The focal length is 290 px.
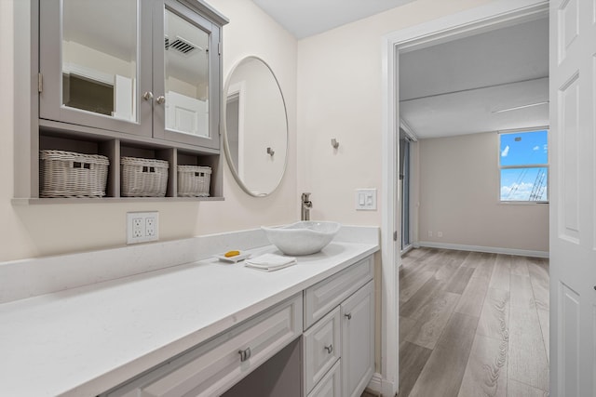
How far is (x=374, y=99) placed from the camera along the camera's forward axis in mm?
1729

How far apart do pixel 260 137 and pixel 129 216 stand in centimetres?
87

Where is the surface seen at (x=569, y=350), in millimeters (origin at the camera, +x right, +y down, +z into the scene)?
(1025, 573, 1095)

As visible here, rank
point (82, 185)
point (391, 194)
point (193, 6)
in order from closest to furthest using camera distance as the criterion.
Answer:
1. point (82, 185)
2. point (193, 6)
3. point (391, 194)

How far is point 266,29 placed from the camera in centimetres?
177

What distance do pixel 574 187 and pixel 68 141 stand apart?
1.74 meters

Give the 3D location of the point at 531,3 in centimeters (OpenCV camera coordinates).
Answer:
(109, -92, 136)

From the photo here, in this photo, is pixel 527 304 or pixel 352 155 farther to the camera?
pixel 527 304

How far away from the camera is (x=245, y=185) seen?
1611mm

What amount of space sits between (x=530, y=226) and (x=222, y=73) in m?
6.17

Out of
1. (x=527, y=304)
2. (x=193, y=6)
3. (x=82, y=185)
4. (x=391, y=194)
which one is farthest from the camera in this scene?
(x=527, y=304)

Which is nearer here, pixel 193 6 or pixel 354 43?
pixel 193 6

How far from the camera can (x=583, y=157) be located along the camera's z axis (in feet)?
3.26

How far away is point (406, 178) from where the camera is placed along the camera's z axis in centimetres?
596

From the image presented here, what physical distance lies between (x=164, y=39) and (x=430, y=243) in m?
6.36

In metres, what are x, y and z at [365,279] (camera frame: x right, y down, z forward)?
(0.36, 0.43, 1.55)

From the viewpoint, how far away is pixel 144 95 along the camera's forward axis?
3.17ft

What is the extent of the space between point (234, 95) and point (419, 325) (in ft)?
7.76

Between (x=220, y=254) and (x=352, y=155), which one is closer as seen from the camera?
(x=220, y=254)

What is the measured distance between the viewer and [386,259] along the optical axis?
1.69 meters

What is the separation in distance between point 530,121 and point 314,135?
4.79m

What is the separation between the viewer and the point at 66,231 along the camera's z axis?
3.10 feet

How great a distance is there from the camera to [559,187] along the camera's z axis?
1.18 metres
